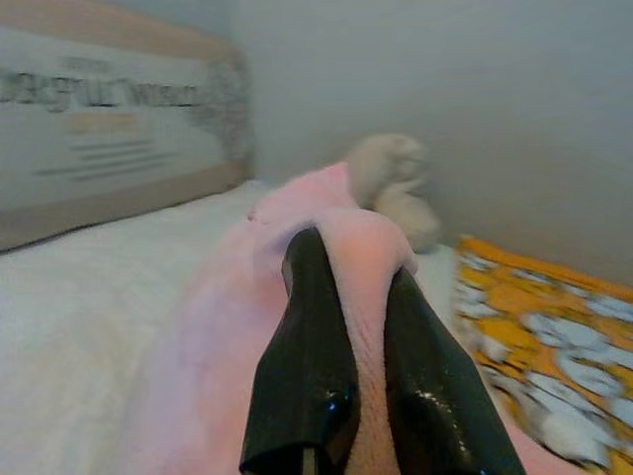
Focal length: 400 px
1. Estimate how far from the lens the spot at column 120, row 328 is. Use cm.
59.9 centimetres
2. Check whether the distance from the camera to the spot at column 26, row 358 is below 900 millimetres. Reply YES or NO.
YES
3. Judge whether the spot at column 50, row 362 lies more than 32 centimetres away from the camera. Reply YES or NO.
YES
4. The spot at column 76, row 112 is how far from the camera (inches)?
32.2 inches
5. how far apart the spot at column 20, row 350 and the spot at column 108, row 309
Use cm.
13.0 centimetres
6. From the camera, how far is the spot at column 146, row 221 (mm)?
963 millimetres
